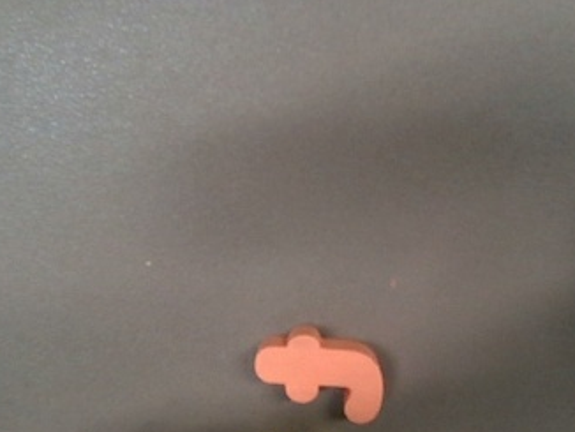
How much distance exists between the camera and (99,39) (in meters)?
0.155

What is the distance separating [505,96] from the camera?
0.502ft

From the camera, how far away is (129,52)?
0.510ft

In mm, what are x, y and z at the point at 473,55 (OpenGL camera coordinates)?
(41, 35, -152)

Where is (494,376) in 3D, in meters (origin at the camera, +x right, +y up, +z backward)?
(0.050, -0.039, -0.162)

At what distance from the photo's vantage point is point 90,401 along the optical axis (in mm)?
168

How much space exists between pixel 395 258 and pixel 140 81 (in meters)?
0.071

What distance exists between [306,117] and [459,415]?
0.081 meters

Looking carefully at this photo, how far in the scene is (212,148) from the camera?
15.8 centimetres

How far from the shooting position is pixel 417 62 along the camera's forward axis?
0.153m

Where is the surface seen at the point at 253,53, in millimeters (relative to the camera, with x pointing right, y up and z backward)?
(-8, 36, -154)

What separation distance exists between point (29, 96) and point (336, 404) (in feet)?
0.336

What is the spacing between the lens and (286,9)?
15.3 cm

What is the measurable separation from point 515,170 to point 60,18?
0.353 ft

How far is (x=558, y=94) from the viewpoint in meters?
0.152

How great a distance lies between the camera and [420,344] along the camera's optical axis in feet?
0.533

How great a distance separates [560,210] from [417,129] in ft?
0.124
